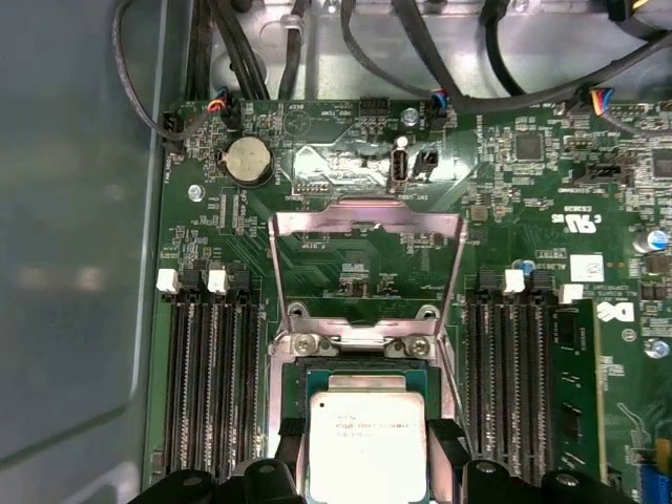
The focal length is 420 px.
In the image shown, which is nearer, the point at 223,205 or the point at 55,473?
the point at 55,473

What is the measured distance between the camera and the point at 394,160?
17.2cm

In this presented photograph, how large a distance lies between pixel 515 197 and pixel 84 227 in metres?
0.167

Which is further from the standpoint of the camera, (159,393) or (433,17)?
(433,17)

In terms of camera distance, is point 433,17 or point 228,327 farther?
point 433,17

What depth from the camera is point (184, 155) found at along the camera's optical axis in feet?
0.616

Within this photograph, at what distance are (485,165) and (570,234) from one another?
0.046 m

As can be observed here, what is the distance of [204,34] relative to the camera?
0.208 meters

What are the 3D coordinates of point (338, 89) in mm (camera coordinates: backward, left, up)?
(-202, -1, 82)

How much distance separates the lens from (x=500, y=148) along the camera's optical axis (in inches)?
7.15

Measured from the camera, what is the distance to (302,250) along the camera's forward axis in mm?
180

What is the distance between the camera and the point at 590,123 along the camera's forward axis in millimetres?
182

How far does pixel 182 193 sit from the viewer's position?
0.185 meters

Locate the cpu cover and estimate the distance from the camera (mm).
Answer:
(368, 210), 125 mm

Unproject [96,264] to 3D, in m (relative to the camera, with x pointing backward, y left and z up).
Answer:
(-0.144, 0.084, -0.002)

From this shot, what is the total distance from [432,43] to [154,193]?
129mm

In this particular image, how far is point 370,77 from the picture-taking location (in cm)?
20.2

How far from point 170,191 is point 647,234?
0.667ft
